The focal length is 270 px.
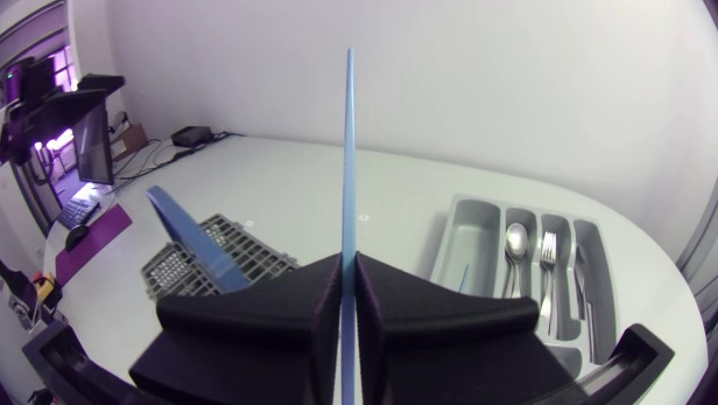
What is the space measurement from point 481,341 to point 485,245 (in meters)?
0.404

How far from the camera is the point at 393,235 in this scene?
0.454 meters

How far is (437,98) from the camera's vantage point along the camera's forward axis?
22.53 inches

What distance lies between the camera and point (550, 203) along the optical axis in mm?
462

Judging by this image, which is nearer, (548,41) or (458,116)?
(548,41)

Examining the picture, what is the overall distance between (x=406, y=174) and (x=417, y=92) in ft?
0.657

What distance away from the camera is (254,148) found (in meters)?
0.847

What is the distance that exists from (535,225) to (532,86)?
1.033ft

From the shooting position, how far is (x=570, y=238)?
31.7 centimetres

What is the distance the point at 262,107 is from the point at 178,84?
0.657m

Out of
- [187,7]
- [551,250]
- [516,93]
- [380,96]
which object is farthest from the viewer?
[187,7]

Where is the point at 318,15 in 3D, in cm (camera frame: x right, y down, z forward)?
(-10.3, -48.6, 56.3)

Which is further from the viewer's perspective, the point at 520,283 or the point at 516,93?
the point at 516,93

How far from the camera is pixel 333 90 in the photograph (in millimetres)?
685

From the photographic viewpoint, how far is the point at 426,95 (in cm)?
58.1

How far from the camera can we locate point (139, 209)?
1.986 feet

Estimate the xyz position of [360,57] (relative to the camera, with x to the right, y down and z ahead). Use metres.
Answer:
(0.006, -0.362, 0.595)

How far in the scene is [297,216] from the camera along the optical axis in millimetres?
519

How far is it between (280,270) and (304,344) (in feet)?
0.742

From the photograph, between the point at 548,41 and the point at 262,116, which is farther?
the point at 262,116

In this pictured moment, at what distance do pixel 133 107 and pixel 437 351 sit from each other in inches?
101.07

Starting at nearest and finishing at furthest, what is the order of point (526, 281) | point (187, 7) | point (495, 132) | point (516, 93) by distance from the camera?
point (526, 281)
point (516, 93)
point (495, 132)
point (187, 7)

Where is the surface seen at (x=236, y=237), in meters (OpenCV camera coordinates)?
(-0.150, 0.044, 0.299)
